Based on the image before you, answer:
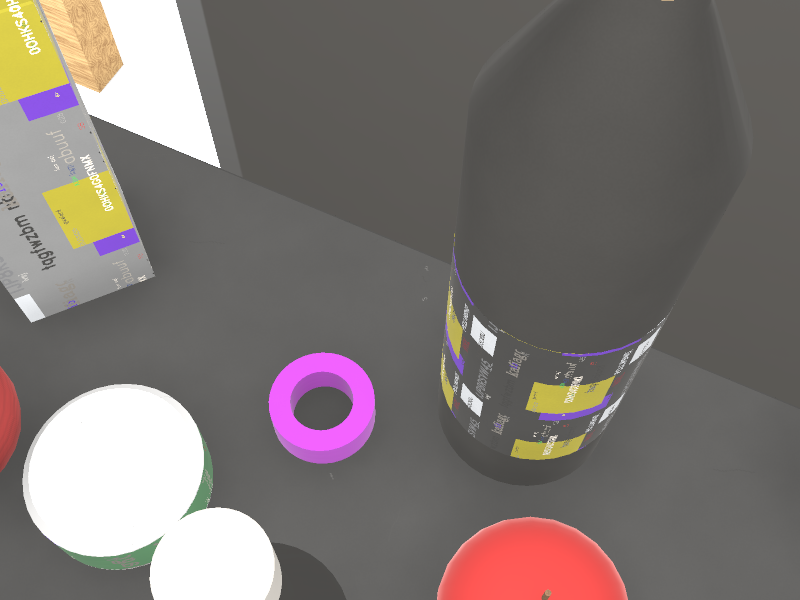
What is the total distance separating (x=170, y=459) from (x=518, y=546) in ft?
0.554

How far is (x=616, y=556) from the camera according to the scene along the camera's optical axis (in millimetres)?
458

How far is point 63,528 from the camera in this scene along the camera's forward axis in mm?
428

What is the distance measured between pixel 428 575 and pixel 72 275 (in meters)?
0.241

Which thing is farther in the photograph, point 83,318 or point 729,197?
point 83,318

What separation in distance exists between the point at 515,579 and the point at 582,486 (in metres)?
0.108

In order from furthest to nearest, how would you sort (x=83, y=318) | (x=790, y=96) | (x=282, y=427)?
1. (x=790, y=96)
2. (x=83, y=318)
3. (x=282, y=427)

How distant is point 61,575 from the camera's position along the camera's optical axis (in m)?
0.452

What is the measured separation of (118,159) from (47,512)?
9.07 inches

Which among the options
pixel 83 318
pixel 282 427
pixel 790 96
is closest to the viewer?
pixel 282 427

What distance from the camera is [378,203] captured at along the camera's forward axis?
36.60 inches

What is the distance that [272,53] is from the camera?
80.7 cm

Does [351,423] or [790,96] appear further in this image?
[790,96]

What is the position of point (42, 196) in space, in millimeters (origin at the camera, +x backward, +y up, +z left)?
(-439, 48, 167)

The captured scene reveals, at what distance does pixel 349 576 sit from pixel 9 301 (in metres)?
0.245

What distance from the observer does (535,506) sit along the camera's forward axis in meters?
0.470

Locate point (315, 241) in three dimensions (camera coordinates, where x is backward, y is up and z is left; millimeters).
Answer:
(-544, 34, 49)

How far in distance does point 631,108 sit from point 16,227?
1.037ft

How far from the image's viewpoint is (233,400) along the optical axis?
496 millimetres

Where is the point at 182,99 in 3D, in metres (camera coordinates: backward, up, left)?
(-1.399, 0.298, 0.324)

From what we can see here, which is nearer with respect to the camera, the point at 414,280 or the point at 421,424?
the point at 421,424

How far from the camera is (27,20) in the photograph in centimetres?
35.7

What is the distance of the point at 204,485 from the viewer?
1.482 ft
